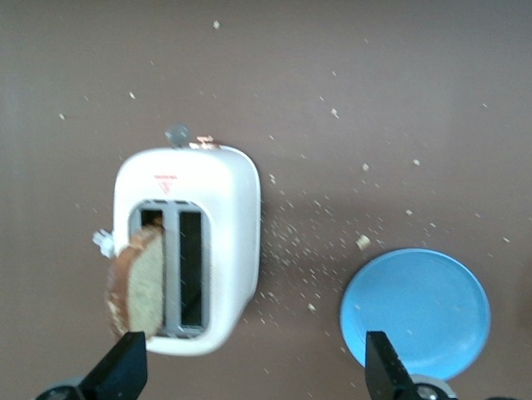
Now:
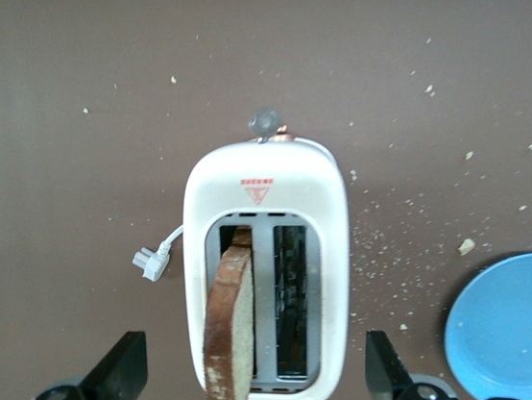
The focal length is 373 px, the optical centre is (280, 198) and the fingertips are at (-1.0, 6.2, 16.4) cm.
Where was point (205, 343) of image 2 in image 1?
[109, 285]
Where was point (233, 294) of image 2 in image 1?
[134, 254]
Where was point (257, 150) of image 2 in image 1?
[170, 154]
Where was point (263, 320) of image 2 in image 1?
[170, 282]
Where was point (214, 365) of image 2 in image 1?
[114, 301]
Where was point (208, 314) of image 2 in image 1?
[115, 267]
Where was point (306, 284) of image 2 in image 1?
[202, 255]
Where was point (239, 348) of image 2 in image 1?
[141, 296]
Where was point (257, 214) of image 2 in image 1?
[167, 202]
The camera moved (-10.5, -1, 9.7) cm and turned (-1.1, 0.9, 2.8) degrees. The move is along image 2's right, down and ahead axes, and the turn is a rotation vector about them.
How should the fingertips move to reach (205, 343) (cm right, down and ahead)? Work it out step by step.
In image 1: (109, 285)
Lens distortion: small
Corrected for the turn = (109, 285) rotated by (1.1, -0.9, -2.8) degrees = (107, 286)
Parallax in x = 107 - 205 = -98 px
Pixels from centre = 107 - 280 = -173 px
Depth = (focal length * move right - pixels from centre * move ahead) / parallax = (373 * (-10.5) - (-173) * 9.7) / (-98) = (-3916.5 - (-1678.1)) / (-98) = -2238.4 / (-98) = 22.8 cm
Right of the camera = (x - centre x) * depth / focal length = (205 - 280) * 22.8 / 373 = -4.6 cm
Down from the camera = (y - centre y) * depth / focal length = (343 - 198) * 22.8 / 373 = 8.9 cm
Offset = (right, down, depth) - fingertips = (-4.6, 8.9, 22.8) - (-1.0, 6.2, 16.4) = (-3.6, 2.7, 6.4) cm
Would the fingertips close on that exact spot? no
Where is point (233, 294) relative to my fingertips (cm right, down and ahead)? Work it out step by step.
In image 1: (134, 254)
Lens distortion: small
Corrected for the turn = (134, 254) rotated by (1.1, -0.9, -2.8) degrees = (130, 254)
Parallax in x = 130 - 233 = -103 px
Pixels from centre = 130 - 280 = -150 px
Depth = (focal length * move right - pixels from centre * move ahead) / parallax = (373 * (-10.5) - (-150) * 9.7) / (-103) = (-3916.5 - (-1455)) / (-103) = -2461.5 / (-103) = 23.9 cm
Right of the camera = (x - centre x) * depth / focal length = (233 - 280) * 23.9 / 373 = -3.0 cm
Down from the camera = (y - centre y) * depth / focal length = (294 - 198) * 23.9 / 373 = 6.2 cm
Offset = (right, down, depth) - fingertips = (-3.0, 6.2, 23.9) - (-1.0, 6.2, 16.4) = (-2.0, 0.0, 7.5) cm
Would the fingertips close on that exact spot? no
